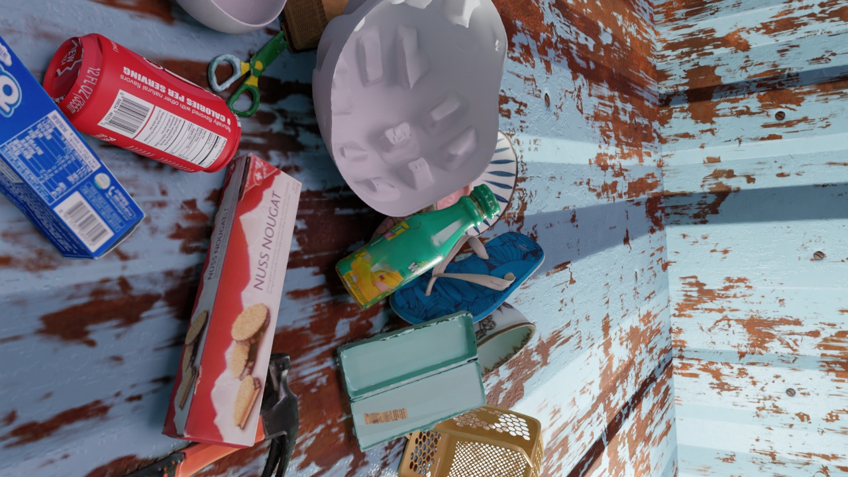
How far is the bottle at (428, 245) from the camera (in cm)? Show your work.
Edges: (346, 288), (494, 194)
Actual span across the line of sight ≈ 21.4 cm
Span in pixels = √((494 − 346)² + (288 − 194)²) = 175 px
Focal length ≈ 610 px
Depth = focal length × actual span ÷ span in pixels = 610 × 21.4 ÷ 175 = 74.6 cm
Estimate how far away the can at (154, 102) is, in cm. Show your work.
Edges: (49, 62), (232, 156)
Actual span across the line of sight ≈ 17.2 cm
Span in pixels = √((232 − 49)² + (156 − 62)²) = 206 px
Depth = focal length × actual span ÷ span in pixels = 610 × 17.2 ÷ 206 = 50.9 cm
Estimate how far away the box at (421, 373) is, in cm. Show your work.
Edges: (349, 400), (479, 363)
Actual span across the line of sight ≈ 17.4 cm
Span in pixels = √((479 − 349)² + (400 − 363)²) = 135 px
Depth = focal length × actual span ÷ span in pixels = 610 × 17.4 ÷ 135 = 78.6 cm
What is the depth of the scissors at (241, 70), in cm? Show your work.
Edges: (207, 78), (287, 46)
Actual span across the line of sight ≈ 9.1 cm
Span in pixels = √((287 − 207)² + (78 − 46)²) = 86 px
Depth = focal length × actual span ÷ span in pixels = 610 × 9.1 ÷ 86 = 64.5 cm
